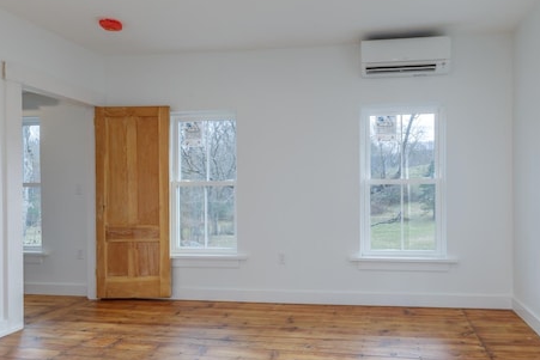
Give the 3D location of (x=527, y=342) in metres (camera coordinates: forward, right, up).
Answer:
(2.75, 1.91, -1.21)

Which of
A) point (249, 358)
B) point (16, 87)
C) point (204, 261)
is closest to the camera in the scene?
point (249, 358)

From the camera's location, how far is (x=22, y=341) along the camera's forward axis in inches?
130

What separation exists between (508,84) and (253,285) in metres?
3.21

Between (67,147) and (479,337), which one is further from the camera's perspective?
(67,147)

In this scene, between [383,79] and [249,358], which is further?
[383,79]

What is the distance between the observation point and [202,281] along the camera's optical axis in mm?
4385

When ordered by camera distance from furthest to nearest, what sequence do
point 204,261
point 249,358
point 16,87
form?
point 204,261
point 16,87
point 249,358

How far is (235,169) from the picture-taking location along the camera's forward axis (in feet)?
14.3

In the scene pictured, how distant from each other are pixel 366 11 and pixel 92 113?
304 cm

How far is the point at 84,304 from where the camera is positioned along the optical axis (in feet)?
14.3

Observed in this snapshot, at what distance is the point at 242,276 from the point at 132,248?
1200 millimetres

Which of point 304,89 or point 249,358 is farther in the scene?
point 304,89

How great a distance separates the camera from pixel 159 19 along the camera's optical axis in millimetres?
3651

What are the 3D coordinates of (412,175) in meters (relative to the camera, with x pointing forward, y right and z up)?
(3.92, 1.43, 0.05)

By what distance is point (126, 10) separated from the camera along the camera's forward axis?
349 cm

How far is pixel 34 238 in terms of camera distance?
497cm

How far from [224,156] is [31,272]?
2.66 metres

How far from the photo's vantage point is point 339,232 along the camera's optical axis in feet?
13.2

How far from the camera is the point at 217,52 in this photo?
4398 mm

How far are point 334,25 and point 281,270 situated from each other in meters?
2.42

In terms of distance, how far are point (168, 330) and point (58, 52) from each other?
279cm

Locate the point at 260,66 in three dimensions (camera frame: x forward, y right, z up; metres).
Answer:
(4.29, -0.08, 1.17)
